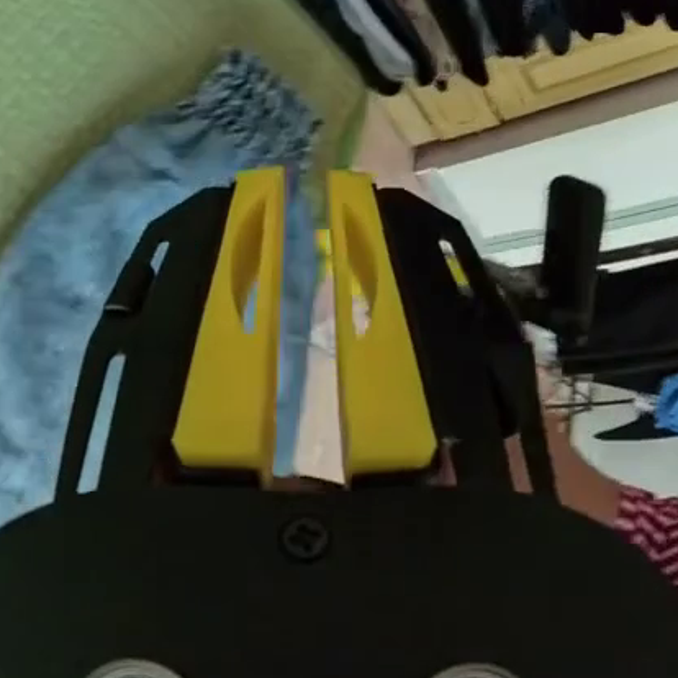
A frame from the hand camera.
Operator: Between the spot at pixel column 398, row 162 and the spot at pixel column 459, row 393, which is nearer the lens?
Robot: The spot at pixel column 459, row 393
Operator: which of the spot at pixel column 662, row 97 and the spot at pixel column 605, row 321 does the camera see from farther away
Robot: The spot at pixel column 662, row 97
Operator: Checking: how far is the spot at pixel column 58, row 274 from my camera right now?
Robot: 0.214 m
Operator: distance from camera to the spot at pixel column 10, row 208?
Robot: 0.198 m
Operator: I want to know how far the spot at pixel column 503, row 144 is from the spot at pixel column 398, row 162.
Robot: 0.382 m
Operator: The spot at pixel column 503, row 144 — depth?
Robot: 1.435 m
